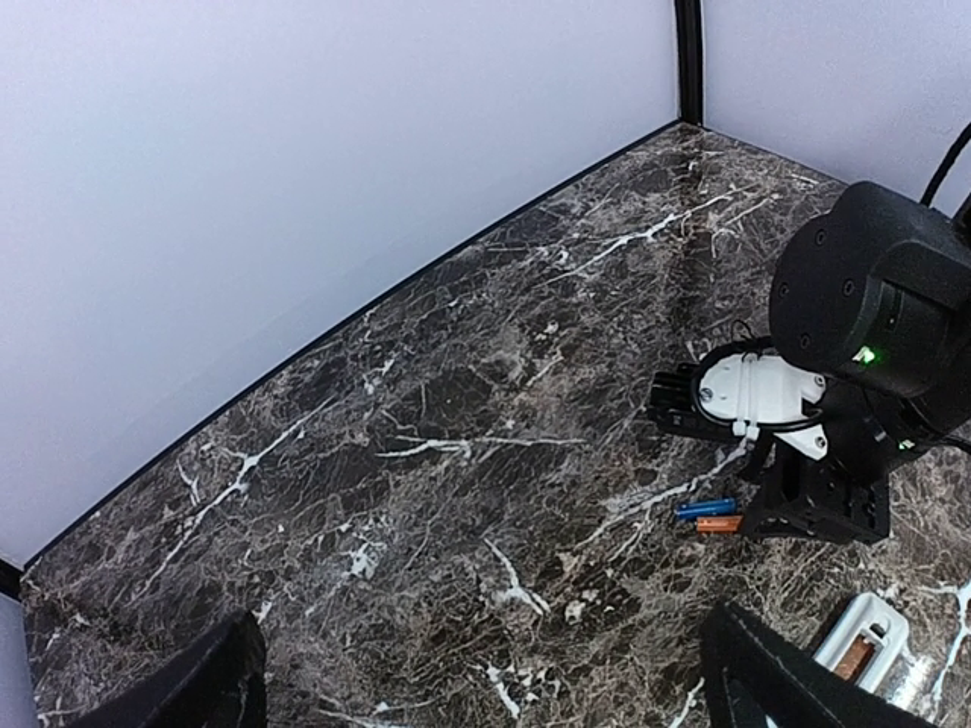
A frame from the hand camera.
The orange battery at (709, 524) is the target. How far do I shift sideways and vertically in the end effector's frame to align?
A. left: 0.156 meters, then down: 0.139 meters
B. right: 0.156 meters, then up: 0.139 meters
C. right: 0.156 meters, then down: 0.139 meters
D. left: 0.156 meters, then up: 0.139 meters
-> C. right: 0.156 meters, then down: 0.139 meters
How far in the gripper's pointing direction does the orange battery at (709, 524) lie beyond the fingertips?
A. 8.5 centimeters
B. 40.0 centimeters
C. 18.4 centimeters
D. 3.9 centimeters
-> C. 18.4 centimeters
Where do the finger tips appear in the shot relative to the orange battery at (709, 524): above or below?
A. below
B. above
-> A. below
